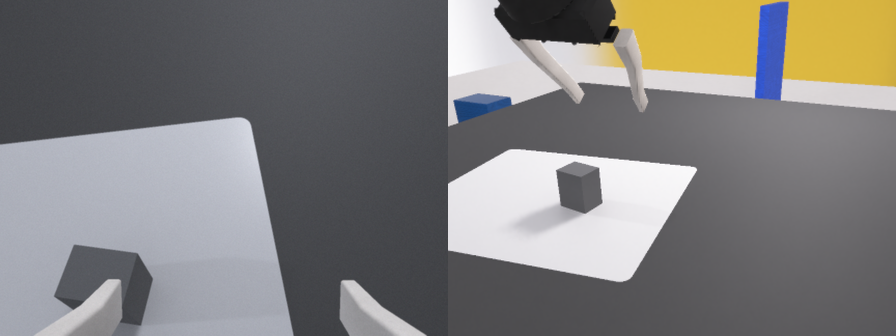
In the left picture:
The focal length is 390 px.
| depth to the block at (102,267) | 271 mm. |
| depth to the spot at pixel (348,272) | 321 mm. |
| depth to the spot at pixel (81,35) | 509 mm. |
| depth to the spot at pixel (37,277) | 329 mm. |
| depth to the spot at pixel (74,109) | 436 mm. |
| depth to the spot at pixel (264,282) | 319 mm. |
